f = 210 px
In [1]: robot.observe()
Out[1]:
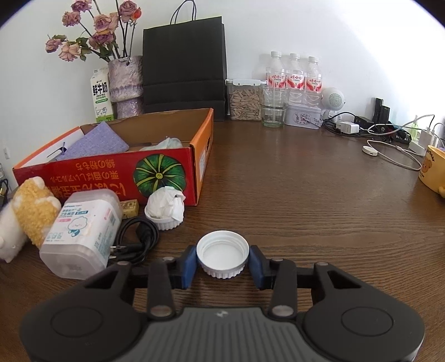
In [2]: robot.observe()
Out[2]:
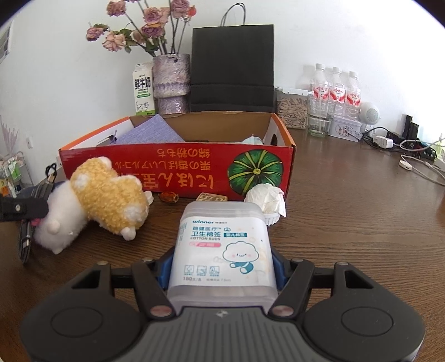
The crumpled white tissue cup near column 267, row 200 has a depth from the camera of 8.0 inches.
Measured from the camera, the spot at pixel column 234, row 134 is 16.6 inches away.
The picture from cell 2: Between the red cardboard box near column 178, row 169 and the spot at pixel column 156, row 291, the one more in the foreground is the spot at pixel column 156, row 291.
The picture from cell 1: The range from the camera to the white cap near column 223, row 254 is 5.8 inches.
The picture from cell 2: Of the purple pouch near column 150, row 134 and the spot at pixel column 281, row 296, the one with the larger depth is the purple pouch near column 150, row 134.
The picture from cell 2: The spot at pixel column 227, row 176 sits 8.9 inches from the camera.
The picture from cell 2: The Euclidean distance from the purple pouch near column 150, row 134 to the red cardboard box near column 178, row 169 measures 8.6 inches.
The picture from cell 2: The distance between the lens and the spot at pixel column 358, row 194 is 10.2 inches.
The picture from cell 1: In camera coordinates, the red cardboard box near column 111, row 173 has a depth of 8.2 inches.
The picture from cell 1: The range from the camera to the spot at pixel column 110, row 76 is 20.4 inches.
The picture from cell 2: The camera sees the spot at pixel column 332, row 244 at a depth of 7.1 inches.
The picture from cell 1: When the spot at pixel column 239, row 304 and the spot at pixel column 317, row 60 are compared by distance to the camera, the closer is the spot at pixel column 239, row 304.
